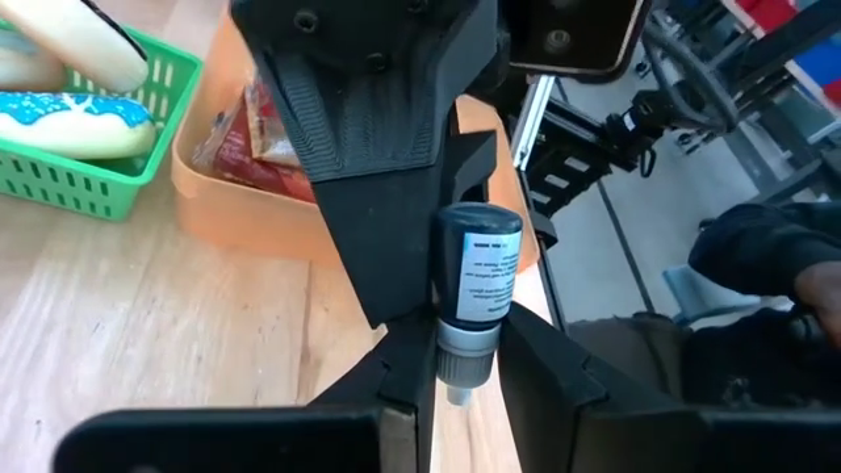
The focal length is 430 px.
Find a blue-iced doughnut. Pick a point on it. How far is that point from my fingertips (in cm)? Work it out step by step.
Where the fingertips would meet: at (463, 315), depth ~ 11.0 cm
Blue-iced doughnut: at (72, 111), depth ~ 19.9 cm
Forward = object depth - fingertip depth = 19.9 - 11.0 = 8.9 cm
Right of the fingertips ~ -17.6 cm
Down from the fingertips ~ -8.0 cm
Straight-line distance = sqrt(forward**2 + right**2 + down**2) = sqrt(8.9**2 + (-17.6)**2 + (-8.0)**2) = 21.3 cm
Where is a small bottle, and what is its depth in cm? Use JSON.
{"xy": [476, 284], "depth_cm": 9.0}
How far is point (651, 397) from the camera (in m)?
0.061
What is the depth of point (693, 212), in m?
3.036
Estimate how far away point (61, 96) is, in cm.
19.9
